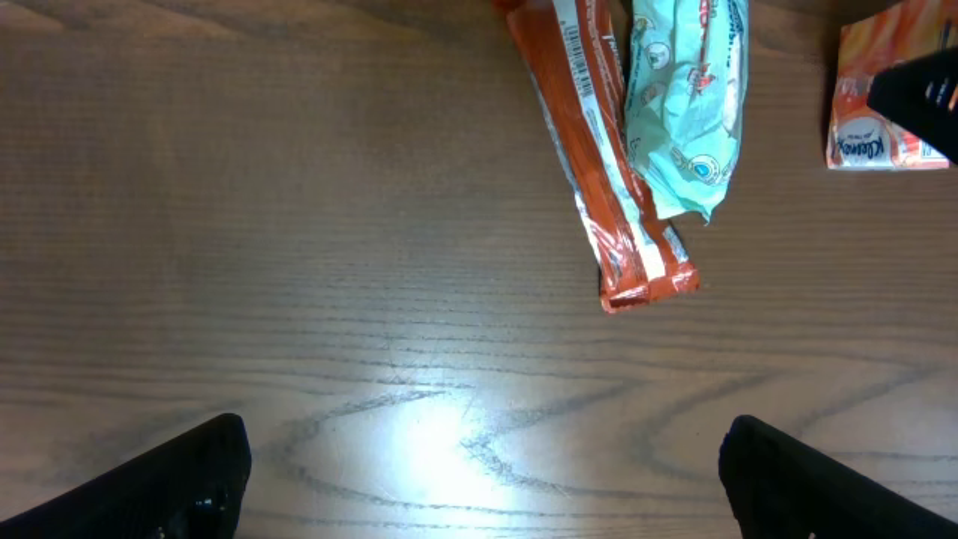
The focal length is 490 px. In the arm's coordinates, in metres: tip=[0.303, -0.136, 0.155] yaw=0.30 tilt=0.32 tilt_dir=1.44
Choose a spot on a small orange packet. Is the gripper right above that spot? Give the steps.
Small orange packet: pixel (560, 29)
Where the gripper would land: (438, 281)
Gap right in the picture: about 0.052 m
Gap up in the picture: about 0.119 m
Picture right, in the arm's axes = (cos(yaw), sin(yaw)) = (cos(0.30), sin(0.30)) = (0.955, 0.296)
Picture up, in the arm's axes = (-sin(yaw), cos(yaw)) = (-0.296, 0.955)
Move = gap right * picture right + gap up * picture up = 0.052 * (0.955, 0.296) + 0.119 * (-0.296, 0.955) = (0.014, 0.129) m
Goal = tip + move = (0.303, -0.136) + (0.014, 0.129) = (0.317, -0.007) m
Distance to move = sqrt(0.014^2 + 0.129^2) = 0.130 m
Lined up (within 0.02 m)? 0.130 >= 0.02, so no
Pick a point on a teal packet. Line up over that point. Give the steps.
Teal packet: pixel (690, 32)
Where the gripper would land: (438, 281)
Gap right in the picture: about 0.105 m
Gap up in the picture: about 0.115 m
Picture right, in the arm's axes = (cos(yaw), sin(yaw)) = (cos(0.30), sin(0.30)) = (0.955, 0.296)
Picture up, in the arm's axes = (-sin(yaw), cos(yaw)) = (-0.296, 0.955)
Move = gap right * picture right + gap up * picture up = 0.105 * (0.955, 0.296) + 0.115 * (-0.296, 0.955) = (0.066, 0.141) m
Goal = tip + move = (0.303, -0.136) + (0.066, 0.141) = (0.369, 0.005) m
Distance to move = sqrt(0.066^2 + 0.141^2) = 0.156 m
Lined up already (within 0.02 m)? 0.156 >= 0.02, so no
